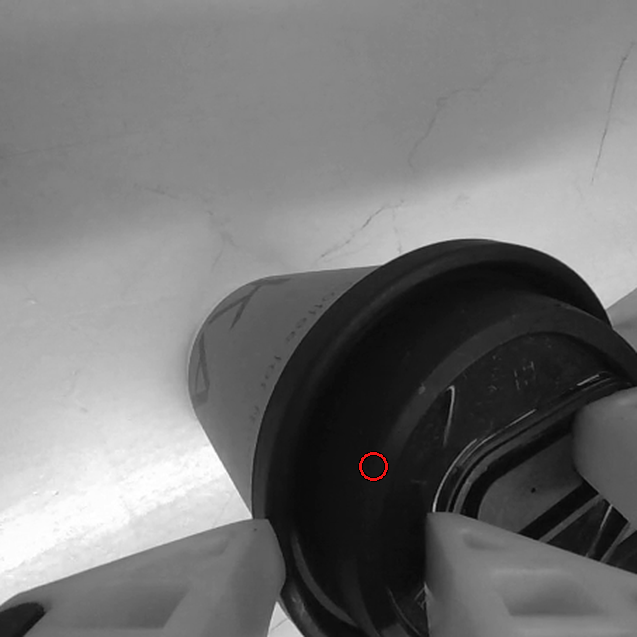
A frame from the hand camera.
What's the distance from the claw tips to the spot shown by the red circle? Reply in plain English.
1.9cm, roughly.
